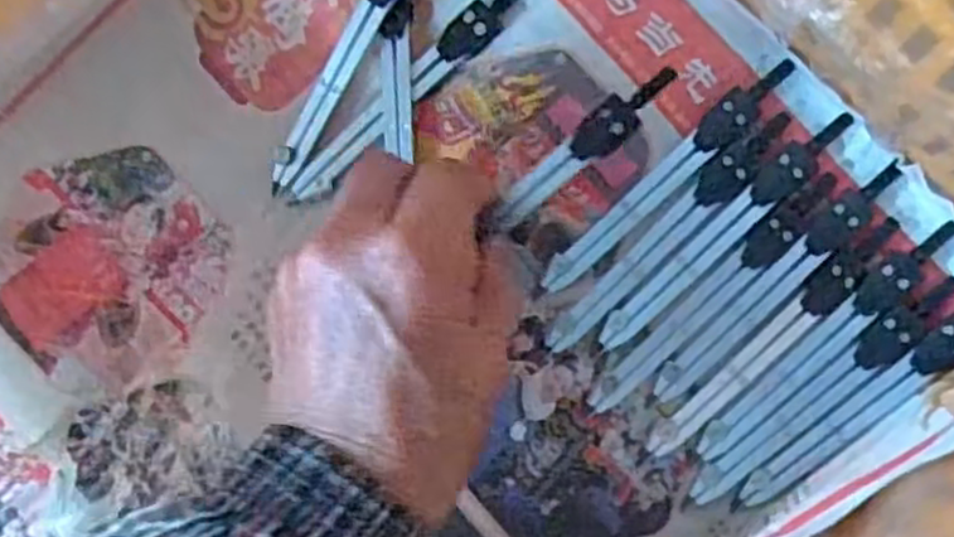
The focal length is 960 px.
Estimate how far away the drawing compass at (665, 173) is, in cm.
32.9
